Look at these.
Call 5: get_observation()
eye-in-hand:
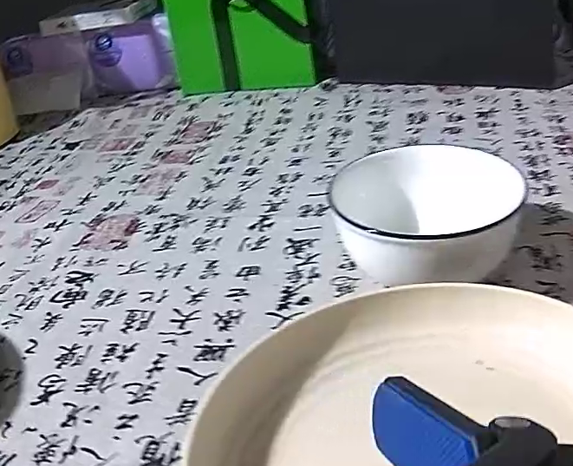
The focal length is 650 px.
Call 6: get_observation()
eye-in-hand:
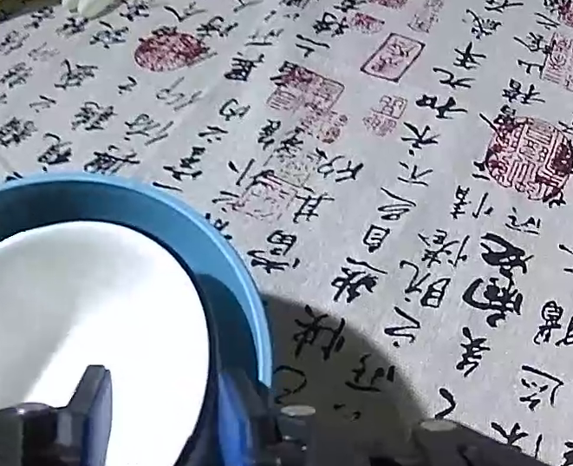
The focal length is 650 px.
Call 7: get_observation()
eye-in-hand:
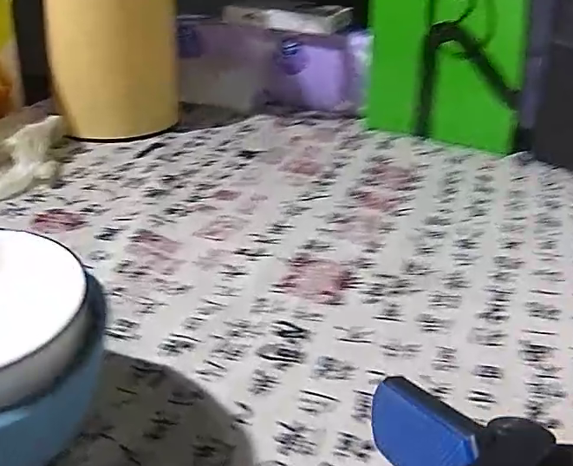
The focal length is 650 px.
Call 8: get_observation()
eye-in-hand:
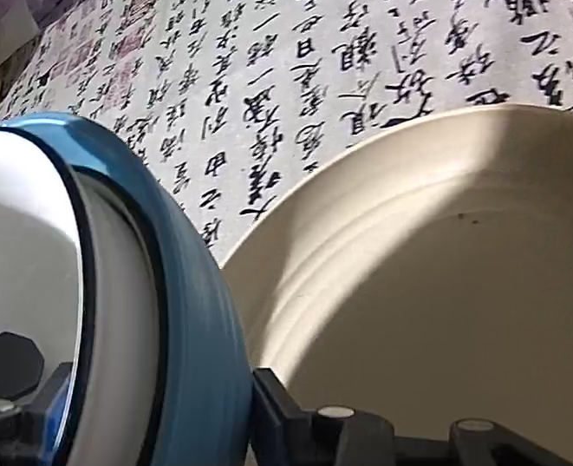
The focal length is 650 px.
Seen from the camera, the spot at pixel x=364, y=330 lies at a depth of 236 millimeters.
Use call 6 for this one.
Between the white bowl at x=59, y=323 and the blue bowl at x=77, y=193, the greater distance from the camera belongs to the blue bowl.
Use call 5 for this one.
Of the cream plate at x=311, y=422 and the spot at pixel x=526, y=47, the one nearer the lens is the cream plate at x=311, y=422.
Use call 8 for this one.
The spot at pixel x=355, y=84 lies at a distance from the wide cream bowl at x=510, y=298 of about 163 millimeters.
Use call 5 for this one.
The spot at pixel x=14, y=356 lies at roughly 370 millimeters from the camera.
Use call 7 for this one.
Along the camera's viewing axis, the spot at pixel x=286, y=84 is 782 millimeters out.
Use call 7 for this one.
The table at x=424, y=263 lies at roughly 474 millimeters from the camera.
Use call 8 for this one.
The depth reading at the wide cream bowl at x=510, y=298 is 206 millimeters.
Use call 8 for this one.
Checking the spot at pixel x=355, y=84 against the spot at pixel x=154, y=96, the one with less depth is the spot at pixel x=355, y=84.
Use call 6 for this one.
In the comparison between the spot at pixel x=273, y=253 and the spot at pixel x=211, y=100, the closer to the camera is the spot at pixel x=273, y=253.
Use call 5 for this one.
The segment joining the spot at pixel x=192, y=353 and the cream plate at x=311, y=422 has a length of 105 millimeters.
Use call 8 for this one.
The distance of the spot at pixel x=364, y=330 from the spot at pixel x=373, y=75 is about 147 millimeters.
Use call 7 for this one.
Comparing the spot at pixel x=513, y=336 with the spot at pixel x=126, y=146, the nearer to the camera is the spot at pixel x=513, y=336.
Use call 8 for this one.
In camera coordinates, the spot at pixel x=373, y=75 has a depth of 325 millimeters.
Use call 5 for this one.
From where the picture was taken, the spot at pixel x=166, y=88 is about 826 millimeters away.
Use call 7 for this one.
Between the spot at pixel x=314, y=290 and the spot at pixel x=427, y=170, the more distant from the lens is the spot at pixel x=427, y=170.
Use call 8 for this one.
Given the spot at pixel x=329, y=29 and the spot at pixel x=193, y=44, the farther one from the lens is the spot at pixel x=193, y=44.
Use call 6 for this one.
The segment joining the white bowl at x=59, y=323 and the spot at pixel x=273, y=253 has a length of 120 millimeters.
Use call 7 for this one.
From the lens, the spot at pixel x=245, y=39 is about 766 millimeters away.
